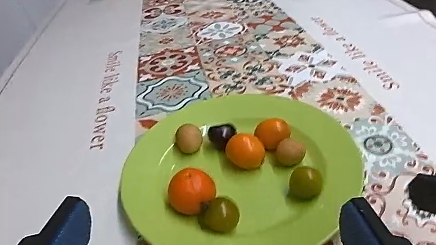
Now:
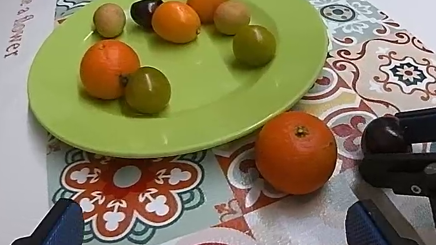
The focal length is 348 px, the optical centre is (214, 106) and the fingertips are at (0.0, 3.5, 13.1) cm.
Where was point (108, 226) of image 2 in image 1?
out of view
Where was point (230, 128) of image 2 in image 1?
out of view
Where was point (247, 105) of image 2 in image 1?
[295, 234]
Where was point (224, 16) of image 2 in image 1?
[284, 152]
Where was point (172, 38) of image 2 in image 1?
[241, 165]
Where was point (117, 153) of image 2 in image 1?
out of view
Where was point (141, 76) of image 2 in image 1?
[218, 205]
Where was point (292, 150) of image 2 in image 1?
out of view
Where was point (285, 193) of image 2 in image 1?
out of view
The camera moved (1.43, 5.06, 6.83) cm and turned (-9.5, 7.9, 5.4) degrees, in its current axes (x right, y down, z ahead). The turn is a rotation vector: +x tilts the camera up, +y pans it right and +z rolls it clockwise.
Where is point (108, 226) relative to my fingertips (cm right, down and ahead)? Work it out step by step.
Same point in image 1: out of view, so can't triangulate
Estimated depth ≈ 16.2 cm
Right of the camera ≈ -5.4 cm
Down from the camera ≈ 6.1 cm
From the fingertips = (right, down, depth) − fingertips = (-5.4, 6.1, 16.2) − (0.0, 3.5, 13.1) = (-5.4, 2.6, 3.1) cm
Would closing now pinch that exact spot? no
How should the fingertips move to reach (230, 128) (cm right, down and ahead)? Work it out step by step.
Same point in image 1: out of view, so can't triangulate
Estimated depth ≈ 17.5 cm
Right of the camera = (x − centre x) × depth ÷ focal length = (230 − 214) × 17.5 ÷ 348 = 0.8 cm
Down from the camera = (y − centre y) × depth ÷ focal length = (128 − 106) × 17.5 ÷ 348 = 1.1 cm
From the fingertips = (right, down, depth) − fingertips = (0.8, 1.1, 17.5) − (0.0, 3.5, 13.1) = (0.8, -2.4, 4.4) cm
Would closing now pinch that exact spot? no
